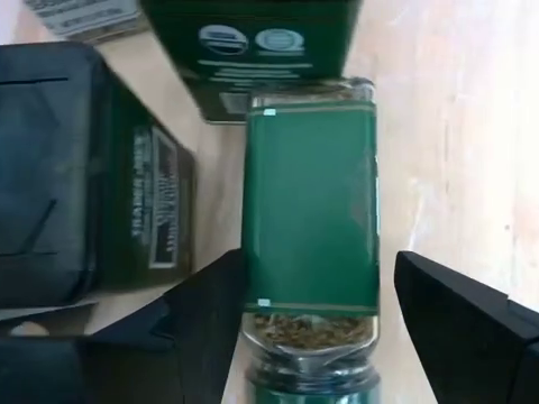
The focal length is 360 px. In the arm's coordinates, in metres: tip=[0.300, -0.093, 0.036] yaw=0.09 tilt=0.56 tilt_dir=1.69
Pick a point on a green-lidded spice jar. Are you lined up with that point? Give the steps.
Green-lidded spice jar: at (311, 326)
Going straight down, the gripper lands at: (309, 268)
Error right in the picture ≈ 0.000 m
Error up in the picture ≈ -0.016 m
Picture right, in the arm's axes = (cos(yaw), sin(yaw)) = (cos(0.09), sin(0.09)) = (0.996, 0.090)
Picture up, in the arm's axes = (-sin(yaw), cos(yaw)) = (-0.090, 0.996)
Move = error right * picture right + error up * picture up = 0.000 * (0.996, 0.090) + (-0.016) * (-0.090, 0.996) = (0.001, -0.016) m
Target = tip + move = (0.300, -0.093) + (0.001, -0.016) = (0.301, -0.109) m
Length of the move = sqrt(0.001^2 + (-0.016)^2) = 0.016 m
Lined up (within 0.02 m)? 0.016 < 0.02, so yes
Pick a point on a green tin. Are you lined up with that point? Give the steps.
Green tin: at (241, 44)
Going straight down, the gripper lands at: (309, 268)
Error right in the picture ≈ -0.019 m
Error up in the picture ≈ 0.057 m
Picture right, in the arm's axes = (cos(yaw), sin(yaw)) = (cos(0.09), sin(0.09)) = (0.996, 0.090)
Picture up, in the arm's axes = (-sin(yaw), cos(yaw)) = (-0.090, 0.996)
Move = error right * picture right + error up * picture up = -0.019 * (0.996, 0.090) + 0.057 * (-0.090, 0.996) = (-0.024, 0.055) m
Target = tip + move = (0.300, -0.093) + (-0.024, 0.055) = (0.276, -0.038) m
Length of the move = sqrt((-0.024)^2 + 0.055^2) = 0.060 m
Lined up (within 0.02 m)? 0.060 >= 0.02, so no
